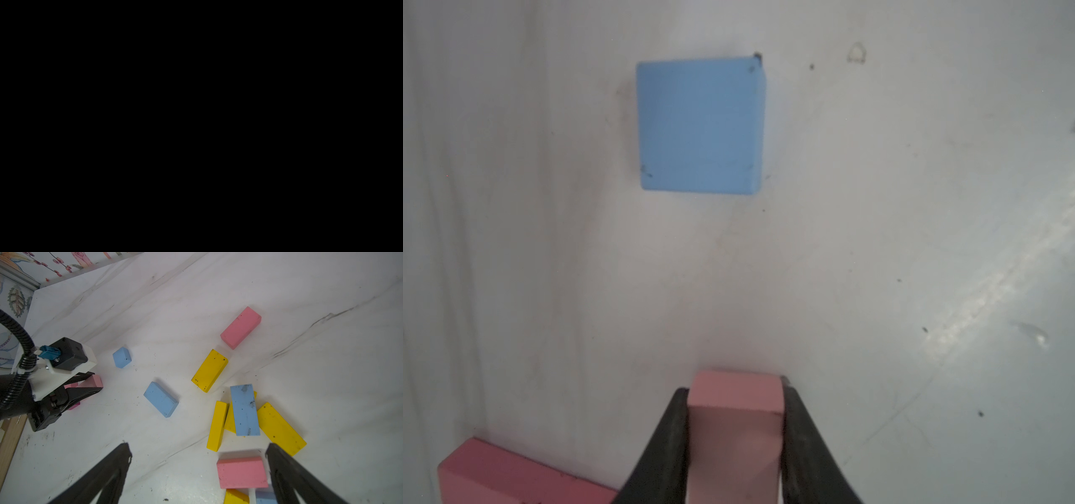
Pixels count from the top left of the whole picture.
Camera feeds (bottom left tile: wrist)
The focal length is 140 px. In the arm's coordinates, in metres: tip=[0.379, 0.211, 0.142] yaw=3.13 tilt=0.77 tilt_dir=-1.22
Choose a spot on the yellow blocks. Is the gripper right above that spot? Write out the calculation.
Yellow blocks: at (279, 426)
Spot straight below the gripper: (221, 432)
Gap right in the picture ≈ 0.074 m
Gap up in the picture ≈ 0.009 m
Picture right, in the arm's axes = (cos(yaw), sin(yaw)) = (cos(3.13), sin(3.13)) = (-1.000, 0.012)
Picture up, in the arm's axes = (-sin(yaw), cos(yaw)) = (-0.012, -1.000)
Move = gap right · picture right + gap up · picture up = 0.074 · (-1.000, 0.012) + 0.009 · (-0.012, -1.000) = (-0.074, -0.008) m
New position = tip + move = (0.379, 0.211) + (-0.074, -0.008) = (0.305, 0.203) m
Distance to move = √((-0.074)² + (-0.008)²) = 0.074 m
Lined up (within 0.02 m)? 0.074 ≥ 0.02, so no
